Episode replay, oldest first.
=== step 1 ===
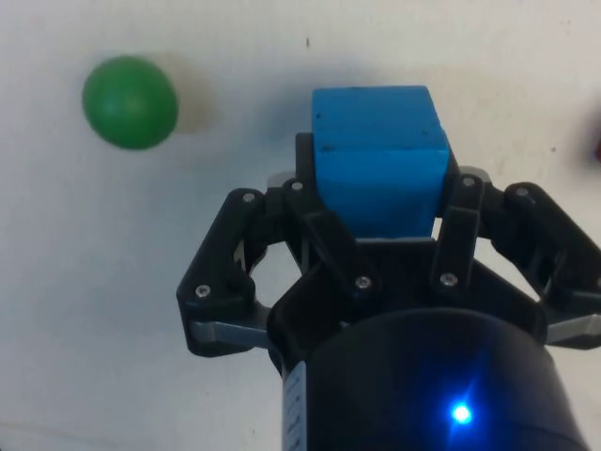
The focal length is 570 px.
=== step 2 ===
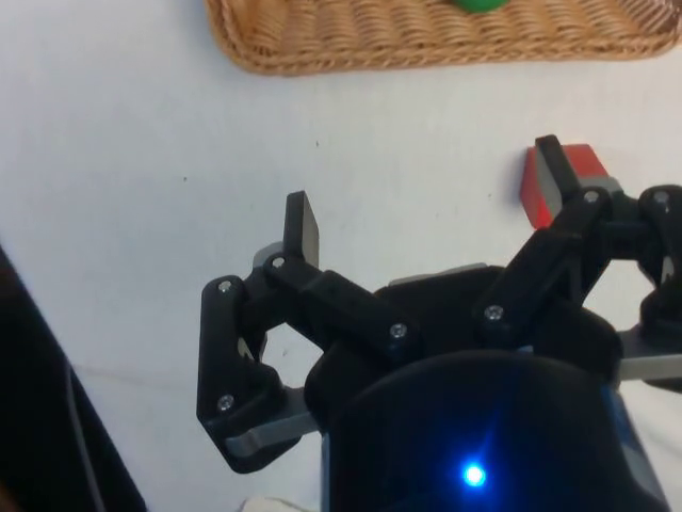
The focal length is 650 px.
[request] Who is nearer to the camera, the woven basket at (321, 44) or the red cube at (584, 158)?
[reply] the woven basket
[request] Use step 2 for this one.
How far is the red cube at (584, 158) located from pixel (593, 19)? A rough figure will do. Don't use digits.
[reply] five inches
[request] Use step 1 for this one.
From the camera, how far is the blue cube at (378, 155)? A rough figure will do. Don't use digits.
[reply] seven inches
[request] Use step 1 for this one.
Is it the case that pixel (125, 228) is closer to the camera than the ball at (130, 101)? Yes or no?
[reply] no
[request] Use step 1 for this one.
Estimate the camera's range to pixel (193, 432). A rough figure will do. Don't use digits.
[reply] twenty-one inches
